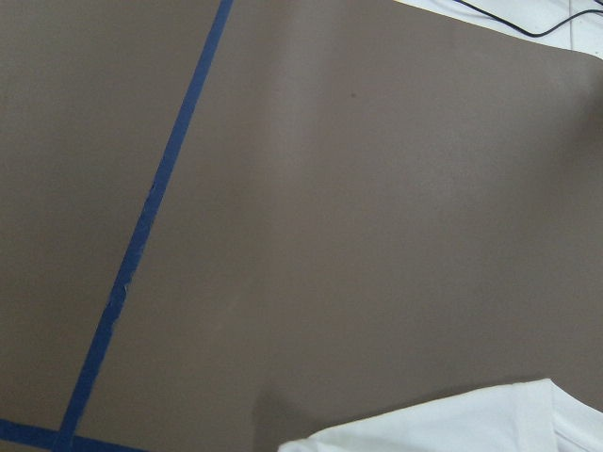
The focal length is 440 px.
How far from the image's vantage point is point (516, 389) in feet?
0.950

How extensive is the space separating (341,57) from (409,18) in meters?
0.084

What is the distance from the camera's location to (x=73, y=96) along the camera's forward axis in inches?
12.40

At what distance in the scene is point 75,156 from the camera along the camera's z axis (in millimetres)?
300

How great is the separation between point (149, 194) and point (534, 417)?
29.5cm

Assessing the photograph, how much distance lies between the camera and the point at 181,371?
0.868ft

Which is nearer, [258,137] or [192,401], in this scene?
[192,401]

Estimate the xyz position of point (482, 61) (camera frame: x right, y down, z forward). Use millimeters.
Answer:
(161, -149, 391)

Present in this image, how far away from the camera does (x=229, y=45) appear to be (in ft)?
1.157

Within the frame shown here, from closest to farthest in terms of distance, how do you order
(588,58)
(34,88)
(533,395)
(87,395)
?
(87,395) < (533,395) < (34,88) < (588,58)

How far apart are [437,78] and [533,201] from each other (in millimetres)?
130

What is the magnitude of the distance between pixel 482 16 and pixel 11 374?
0.628 m

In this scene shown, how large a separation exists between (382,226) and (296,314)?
91mm

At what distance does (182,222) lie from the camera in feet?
0.971

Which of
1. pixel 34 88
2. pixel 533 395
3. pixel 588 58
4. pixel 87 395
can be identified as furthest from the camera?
pixel 588 58

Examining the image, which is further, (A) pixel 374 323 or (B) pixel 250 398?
(A) pixel 374 323

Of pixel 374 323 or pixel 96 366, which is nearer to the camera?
pixel 96 366

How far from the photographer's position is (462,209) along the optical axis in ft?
1.097

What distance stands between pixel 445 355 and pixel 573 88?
0.280m

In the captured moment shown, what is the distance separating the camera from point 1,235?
274mm

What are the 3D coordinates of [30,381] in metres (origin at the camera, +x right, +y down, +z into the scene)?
(-0.155, 0.088, 0.250)

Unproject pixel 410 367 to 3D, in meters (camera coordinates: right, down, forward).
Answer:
(0.071, 0.091, 0.287)

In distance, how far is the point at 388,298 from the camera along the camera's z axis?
30.1cm
